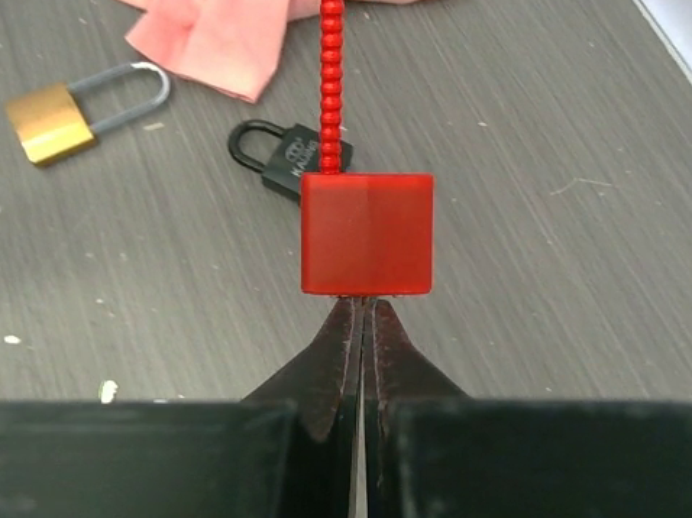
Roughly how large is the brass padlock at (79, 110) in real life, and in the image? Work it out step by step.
True size ≈ 11.5 cm
Edges: (18, 137), (165, 74)
Apparent size = √((165 − 18)² + (137 − 74)²) = 160 px
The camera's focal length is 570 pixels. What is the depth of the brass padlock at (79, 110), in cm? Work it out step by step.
Depth = focal length × true size ÷ apparent size = 570 × 11.5 ÷ 160 = 41.0 cm
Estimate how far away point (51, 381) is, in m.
0.357
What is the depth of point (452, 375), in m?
0.391
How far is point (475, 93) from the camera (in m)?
0.481
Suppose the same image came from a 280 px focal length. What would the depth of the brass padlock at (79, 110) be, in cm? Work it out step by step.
Depth = focal length × true size ÷ apparent size = 280 × 11.5 ÷ 160 = 20.1 cm
